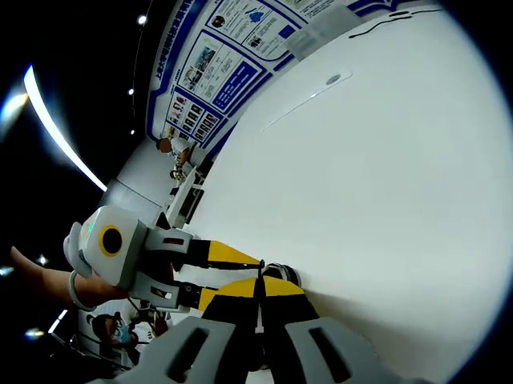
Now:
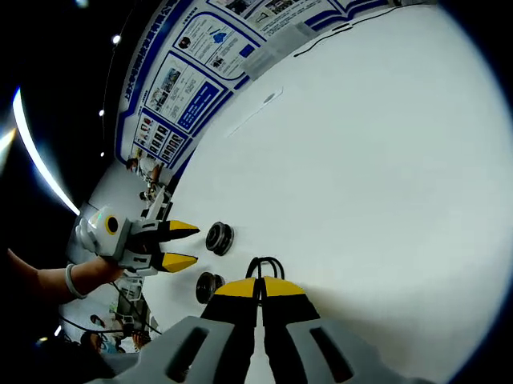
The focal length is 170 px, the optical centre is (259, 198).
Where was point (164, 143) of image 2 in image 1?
[198, 122]
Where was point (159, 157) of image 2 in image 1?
[193, 136]
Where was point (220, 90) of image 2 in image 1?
[258, 70]
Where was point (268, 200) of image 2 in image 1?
[364, 250]
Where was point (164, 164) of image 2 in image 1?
[197, 143]
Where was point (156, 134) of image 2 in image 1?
[190, 112]
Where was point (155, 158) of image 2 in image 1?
[188, 136]
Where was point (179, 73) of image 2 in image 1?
[213, 52]
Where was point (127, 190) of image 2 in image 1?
[157, 167]
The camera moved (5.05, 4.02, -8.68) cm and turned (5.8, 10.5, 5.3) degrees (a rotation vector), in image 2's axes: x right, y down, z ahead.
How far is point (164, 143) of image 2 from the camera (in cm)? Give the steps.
Same point in image 1: (198, 122)
Lens distortion: too large to triangulate
Depth by eye ≈ 284.7 cm
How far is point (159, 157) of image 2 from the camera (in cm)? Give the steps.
Same point in image 1: (193, 136)
Lens distortion: too large to triangulate
Depth by eye ≈ 319.3 cm
